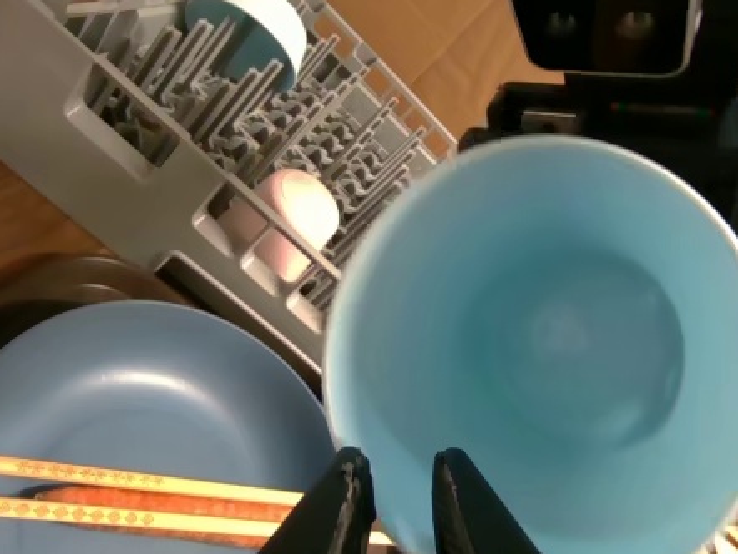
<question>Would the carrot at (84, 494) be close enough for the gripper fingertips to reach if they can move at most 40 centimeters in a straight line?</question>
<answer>Yes.</answer>
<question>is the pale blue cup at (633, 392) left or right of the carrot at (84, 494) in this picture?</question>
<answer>Right.</answer>
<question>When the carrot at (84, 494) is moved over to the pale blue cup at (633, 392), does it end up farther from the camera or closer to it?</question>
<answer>Closer.</answer>
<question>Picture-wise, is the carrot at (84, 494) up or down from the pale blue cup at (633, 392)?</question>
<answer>Down.</answer>
